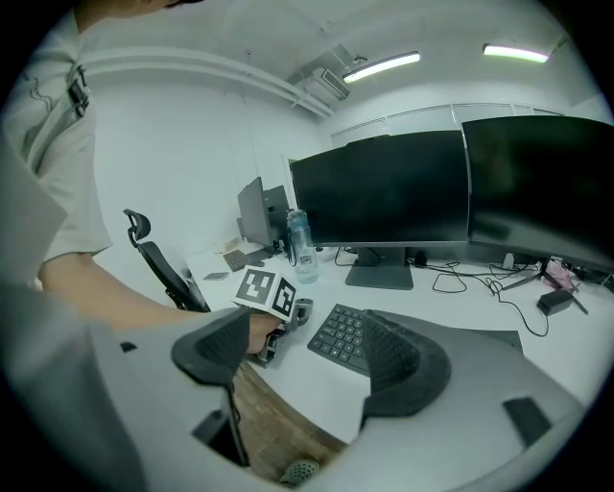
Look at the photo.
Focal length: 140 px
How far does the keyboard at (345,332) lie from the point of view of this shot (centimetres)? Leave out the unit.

26.5

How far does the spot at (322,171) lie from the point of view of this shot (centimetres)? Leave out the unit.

44.0

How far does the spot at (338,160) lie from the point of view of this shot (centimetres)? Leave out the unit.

40.6

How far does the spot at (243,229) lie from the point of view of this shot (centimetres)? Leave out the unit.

134.3

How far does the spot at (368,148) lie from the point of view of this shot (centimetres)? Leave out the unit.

35.1

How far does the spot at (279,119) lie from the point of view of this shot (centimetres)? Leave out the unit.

201.2

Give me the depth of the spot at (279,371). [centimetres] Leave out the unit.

21.8

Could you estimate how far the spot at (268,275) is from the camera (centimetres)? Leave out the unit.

21.7

